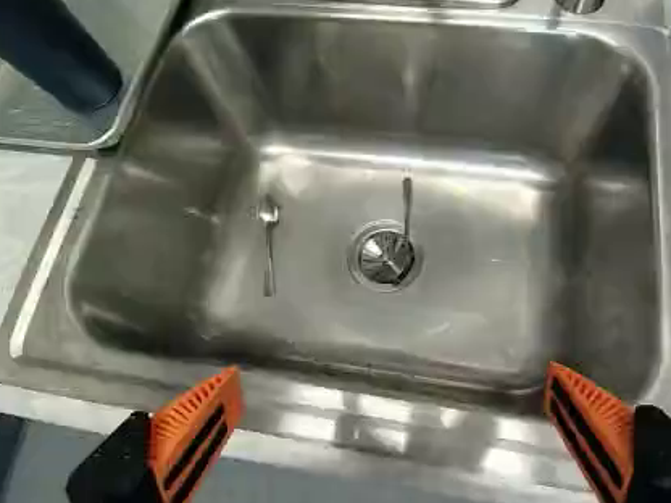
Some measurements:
I want to know how far pixel (x=68, y=457) is from the camera. Report lengths in cm. Tell me briefly. Answer: 115.3 centimeters or so.
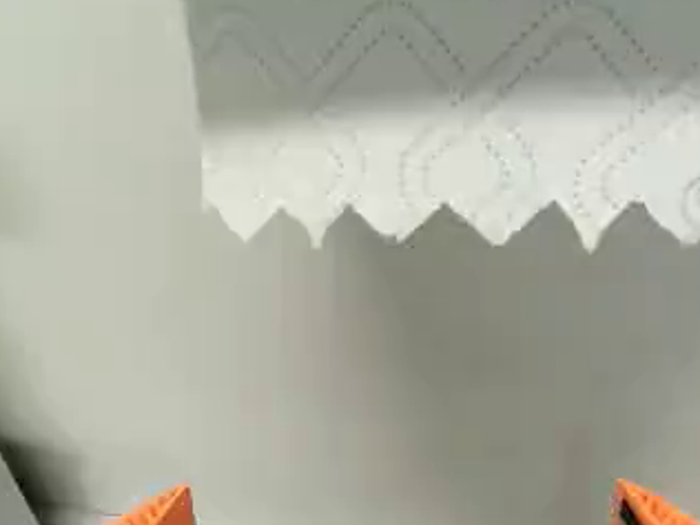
I want to know how far pixel (x=490, y=368) is from the camera. Report lengths in cm. Tell me briefly. Answer: 34.2 centimeters or so.
